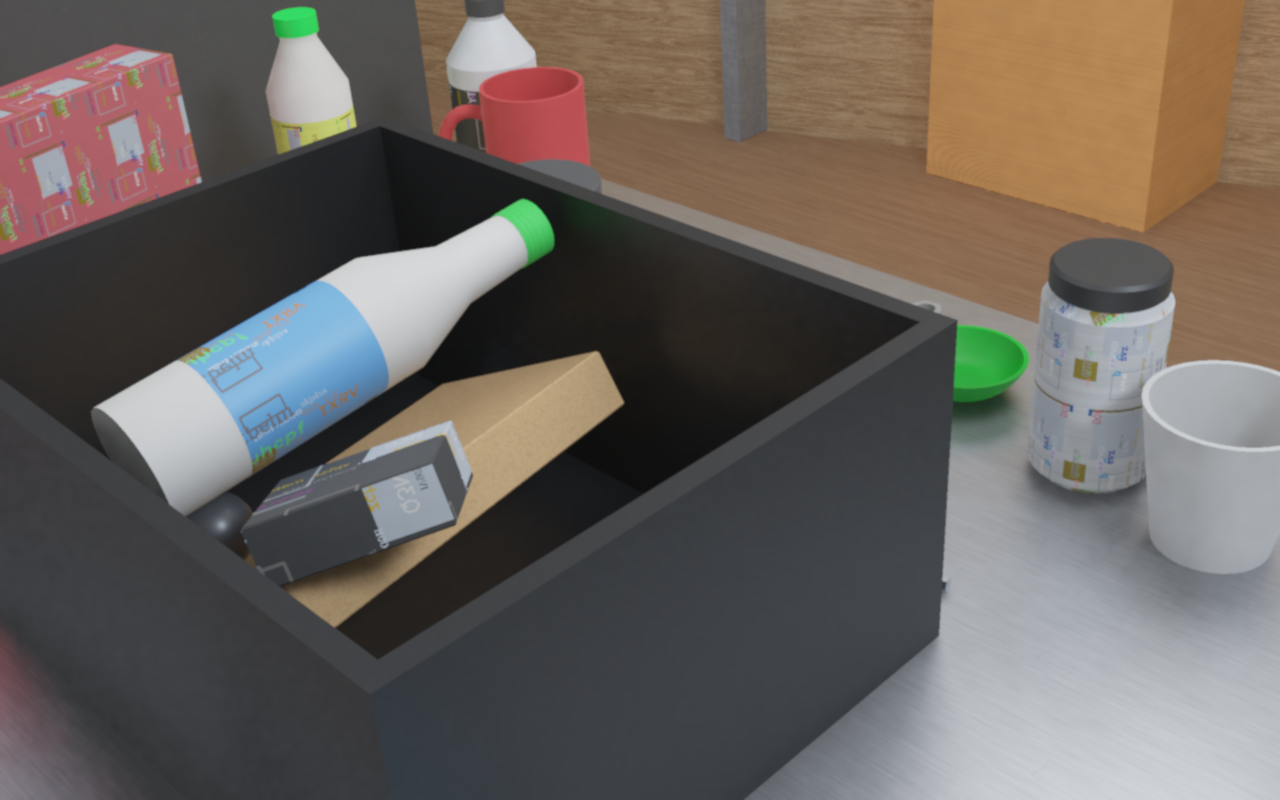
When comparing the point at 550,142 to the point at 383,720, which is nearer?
the point at 383,720

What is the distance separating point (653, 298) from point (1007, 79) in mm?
2479

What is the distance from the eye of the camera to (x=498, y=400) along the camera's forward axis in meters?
0.74

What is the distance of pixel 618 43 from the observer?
360.8 centimetres

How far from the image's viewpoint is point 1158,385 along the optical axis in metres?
0.74

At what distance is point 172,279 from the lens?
789 mm

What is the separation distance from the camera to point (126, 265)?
0.77 m

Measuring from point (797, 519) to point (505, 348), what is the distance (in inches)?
12.52

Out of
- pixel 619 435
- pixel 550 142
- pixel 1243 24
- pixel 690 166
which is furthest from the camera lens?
pixel 690 166

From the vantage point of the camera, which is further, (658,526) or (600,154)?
(600,154)

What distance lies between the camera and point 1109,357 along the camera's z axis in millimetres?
742

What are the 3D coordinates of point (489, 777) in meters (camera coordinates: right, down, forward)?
(-0.050, 0.126, 0.494)

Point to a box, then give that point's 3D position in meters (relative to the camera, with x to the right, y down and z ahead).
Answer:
[360,505], at (-0.112, 0.042, 0.591)

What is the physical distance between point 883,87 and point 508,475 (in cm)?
283.9

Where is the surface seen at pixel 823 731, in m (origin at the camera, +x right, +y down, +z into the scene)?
(0.081, 0.146, 0.651)

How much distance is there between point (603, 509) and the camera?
80.1cm

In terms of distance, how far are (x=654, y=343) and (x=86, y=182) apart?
412mm

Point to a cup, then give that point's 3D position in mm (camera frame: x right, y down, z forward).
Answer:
[1211, 482], at (268, 39, 695)

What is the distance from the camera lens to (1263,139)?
120.47 inches
